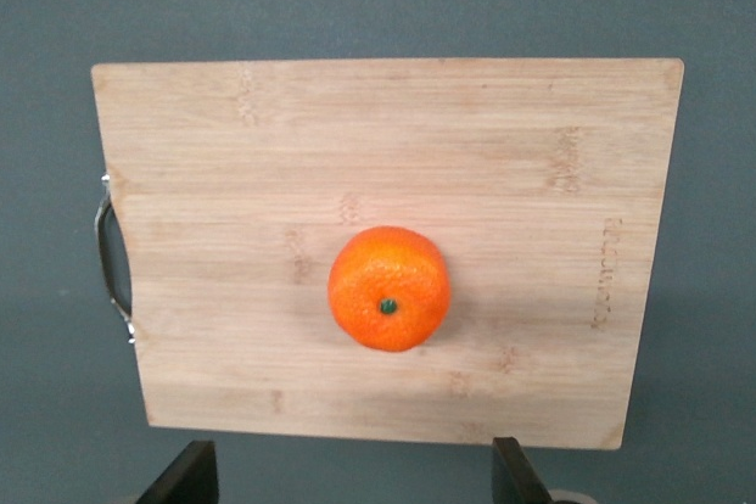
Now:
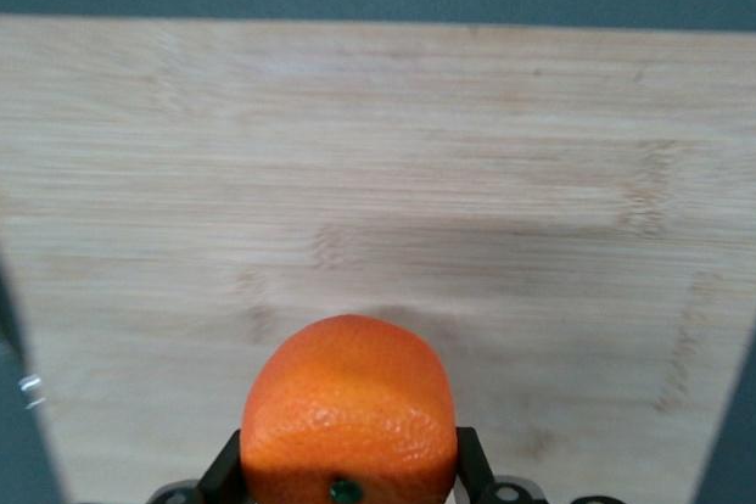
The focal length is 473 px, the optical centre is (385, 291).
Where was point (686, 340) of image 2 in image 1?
[606, 270]
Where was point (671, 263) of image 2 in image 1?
[587, 212]
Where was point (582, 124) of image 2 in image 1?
[516, 118]
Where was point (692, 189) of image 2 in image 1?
[594, 159]
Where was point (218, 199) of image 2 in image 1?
[274, 177]
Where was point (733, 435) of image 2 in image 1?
[654, 350]
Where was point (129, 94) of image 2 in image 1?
[218, 108]
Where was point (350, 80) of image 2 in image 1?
[363, 95]
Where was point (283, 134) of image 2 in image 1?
[319, 132]
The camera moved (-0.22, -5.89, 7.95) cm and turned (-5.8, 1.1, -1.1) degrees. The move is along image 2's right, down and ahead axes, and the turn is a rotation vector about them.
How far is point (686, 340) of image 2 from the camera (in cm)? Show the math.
Same point in image 1: (606, 270)
Lens distortion: small
Corrected for the turn = (606, 270) rotated by (5.8, -1.1, 1.1) degrees = (598, 226)
Disparity in y = 226 - 340 = -114 px
Pixels from centre = 226 - 291 = -65 px
Depth = (focal length * move down - pixels from centre * move ahead) / disparity = (473 * (-5.89) - (-65) * 7.95) / (-114) = (-2785.97 - (-516.75)) / (-114) = -2269.22 / (-114) = 19.9 cm
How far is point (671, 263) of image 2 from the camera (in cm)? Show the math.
Same point in image 1: (587, 212)
Lens distortion: small
Corrected for the turn = (587, 212) rotated by (5.8, -1.1, 1.1) degrees = (583, 167)
Disparity in y = 167 - 263 = -96 px
Pixels from centre = 167 - 291 = -124 px
Depth = (focal length * move down - pixels from centre * move ahead) / disparity = (473 * (-5.89) - (-124) * 7.95) / (-96) = (-2785.97 - (-985.8)) / (-96) = -1800.17 / (-96) = 18.8 cm
